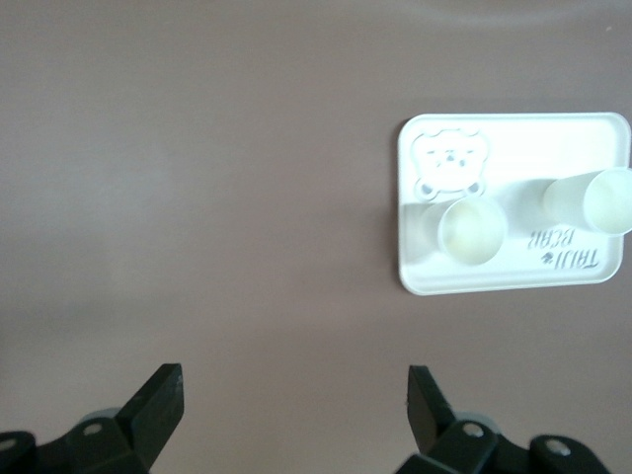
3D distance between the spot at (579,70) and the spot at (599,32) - 5.2 cm
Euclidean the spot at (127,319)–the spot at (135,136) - 21.6 cm
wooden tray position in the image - Not in frame
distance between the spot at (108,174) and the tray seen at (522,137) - 50.6 cm
